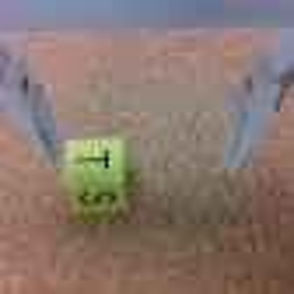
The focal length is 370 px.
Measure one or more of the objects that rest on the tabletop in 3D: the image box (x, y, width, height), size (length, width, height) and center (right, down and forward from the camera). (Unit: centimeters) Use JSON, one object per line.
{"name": "yellow letter cube", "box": [63, 136, 63, 78], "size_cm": [6.4, 3.6, 3.4], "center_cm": [-3.3, 0.7, 24.1]}

